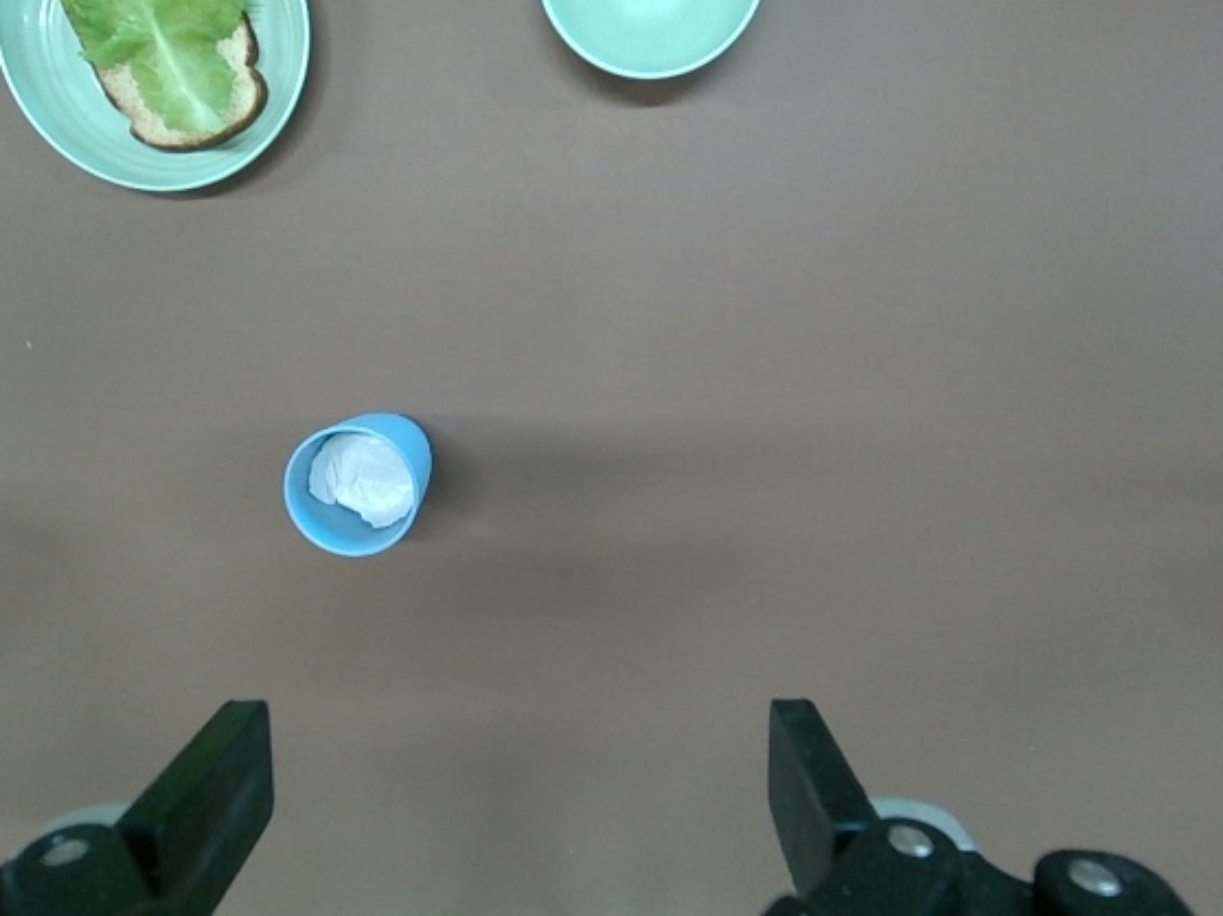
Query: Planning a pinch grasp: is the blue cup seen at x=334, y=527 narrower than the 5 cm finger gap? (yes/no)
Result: No.
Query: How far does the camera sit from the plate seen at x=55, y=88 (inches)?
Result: Somewhere near 21.5 in.
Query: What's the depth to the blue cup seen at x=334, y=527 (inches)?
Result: 20.6 in.
